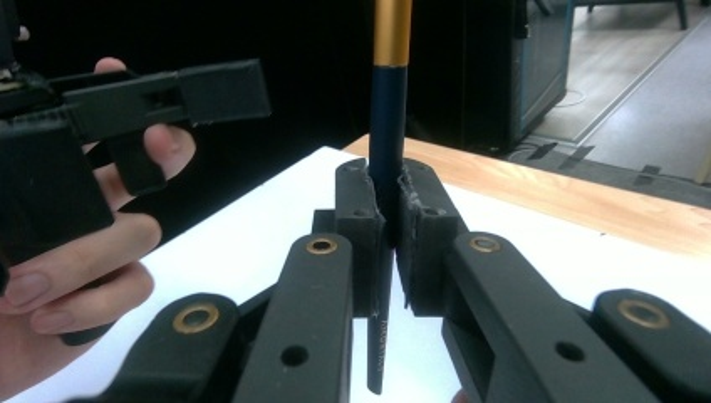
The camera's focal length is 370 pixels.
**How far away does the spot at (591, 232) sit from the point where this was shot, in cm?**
Roughly 32.7 cm.

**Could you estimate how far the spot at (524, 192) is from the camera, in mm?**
The depth is 424 mm.

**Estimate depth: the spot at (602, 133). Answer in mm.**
Estimated at 1674 mm.

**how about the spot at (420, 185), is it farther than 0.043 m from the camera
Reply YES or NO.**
YES

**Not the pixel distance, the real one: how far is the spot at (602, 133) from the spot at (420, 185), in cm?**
My estimate is 196.8 cm.

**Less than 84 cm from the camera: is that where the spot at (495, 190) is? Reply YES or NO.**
YES

